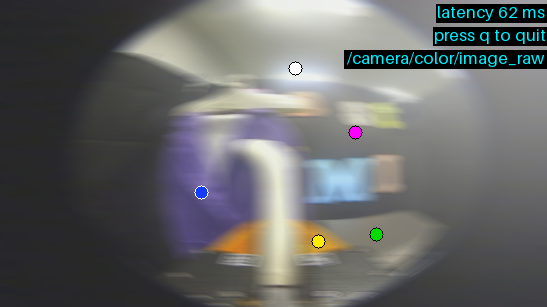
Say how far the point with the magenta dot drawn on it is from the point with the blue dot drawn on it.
933 millimeters
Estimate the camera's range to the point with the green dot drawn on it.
334 millimeters
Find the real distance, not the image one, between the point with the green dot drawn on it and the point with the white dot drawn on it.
3298 millimeters
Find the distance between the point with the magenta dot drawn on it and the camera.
824 millimeters
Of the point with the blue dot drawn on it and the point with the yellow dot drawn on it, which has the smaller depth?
The point with the yellow dot drawn on it
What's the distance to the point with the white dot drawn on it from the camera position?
2416 millimeters
